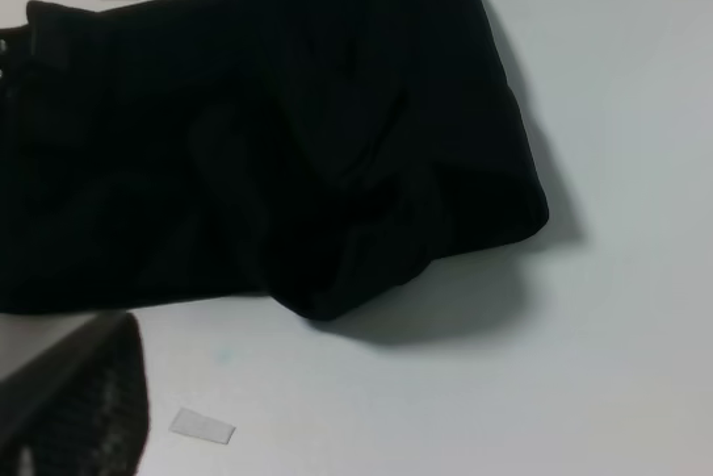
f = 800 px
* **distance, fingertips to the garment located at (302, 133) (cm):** 34.6
